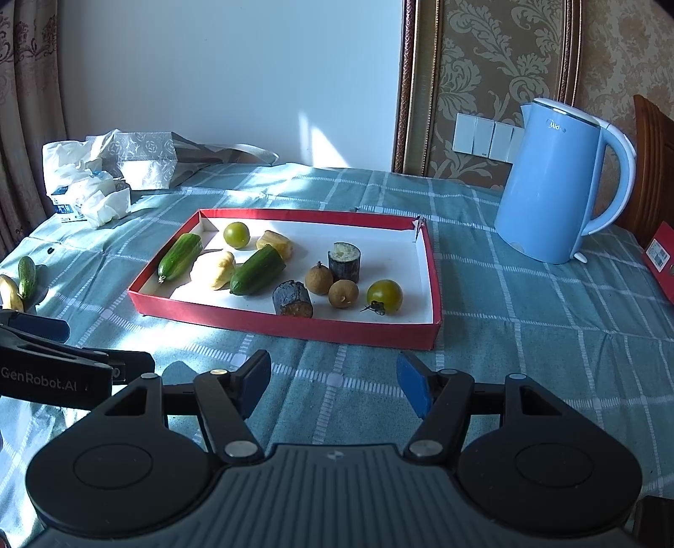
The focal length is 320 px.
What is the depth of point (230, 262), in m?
0.338
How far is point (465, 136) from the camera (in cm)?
59.9
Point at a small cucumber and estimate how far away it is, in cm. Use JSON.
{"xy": [265, 263], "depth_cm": 32.6}
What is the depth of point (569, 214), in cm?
35.5
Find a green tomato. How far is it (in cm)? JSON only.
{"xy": [237, 236], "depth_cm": 38.1}
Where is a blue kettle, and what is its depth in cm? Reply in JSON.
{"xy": [546, 206], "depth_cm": 36.8}
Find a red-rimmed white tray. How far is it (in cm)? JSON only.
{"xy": [399, 253], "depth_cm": 38.9}
